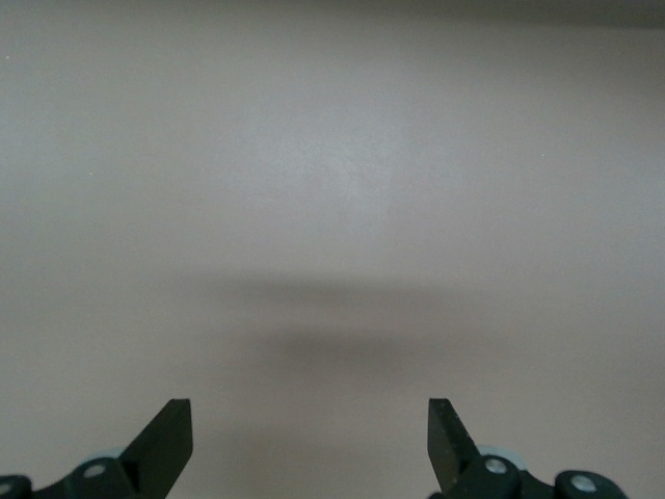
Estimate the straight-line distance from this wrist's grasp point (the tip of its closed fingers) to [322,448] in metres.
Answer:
0.422

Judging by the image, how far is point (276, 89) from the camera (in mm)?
490

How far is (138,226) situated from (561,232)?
53.7 centimetres

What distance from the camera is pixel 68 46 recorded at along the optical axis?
487 mm

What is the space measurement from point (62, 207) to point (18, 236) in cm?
7.0

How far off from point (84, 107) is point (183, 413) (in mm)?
496

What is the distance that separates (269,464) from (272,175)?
38.4cm

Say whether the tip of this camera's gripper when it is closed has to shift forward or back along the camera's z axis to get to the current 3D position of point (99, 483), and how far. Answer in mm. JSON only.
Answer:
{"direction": "back", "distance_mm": 66}

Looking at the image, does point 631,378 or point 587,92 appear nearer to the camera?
point 587,92

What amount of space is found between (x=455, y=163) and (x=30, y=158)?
0.532 m

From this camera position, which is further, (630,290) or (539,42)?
(630,290)

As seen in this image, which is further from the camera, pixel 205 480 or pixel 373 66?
pixel 205 480

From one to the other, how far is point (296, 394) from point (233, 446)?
11.3 centimetres

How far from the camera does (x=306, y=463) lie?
539 millimetres

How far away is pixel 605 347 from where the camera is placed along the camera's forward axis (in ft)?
1.708

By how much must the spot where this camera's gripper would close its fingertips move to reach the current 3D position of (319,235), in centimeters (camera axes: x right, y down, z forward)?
(-1.0, -8.6, 34.6)

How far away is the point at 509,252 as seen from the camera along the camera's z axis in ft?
1.671

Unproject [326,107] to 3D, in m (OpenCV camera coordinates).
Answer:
(-0.011, -0.179, 0.492)

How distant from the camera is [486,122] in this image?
492 millimetres

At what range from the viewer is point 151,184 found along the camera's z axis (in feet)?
1.658

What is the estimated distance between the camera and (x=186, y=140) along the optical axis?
19.65 inches

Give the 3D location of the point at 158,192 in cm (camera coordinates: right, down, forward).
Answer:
(-22.4, -7.7, 50.6)

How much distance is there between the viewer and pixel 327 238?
0.511m

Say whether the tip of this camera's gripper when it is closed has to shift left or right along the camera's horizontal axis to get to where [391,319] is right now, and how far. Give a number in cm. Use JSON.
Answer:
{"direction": "right", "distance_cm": 8.2}

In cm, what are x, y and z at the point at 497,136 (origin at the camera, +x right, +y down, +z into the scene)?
(19.9, -14.4, 49.4)
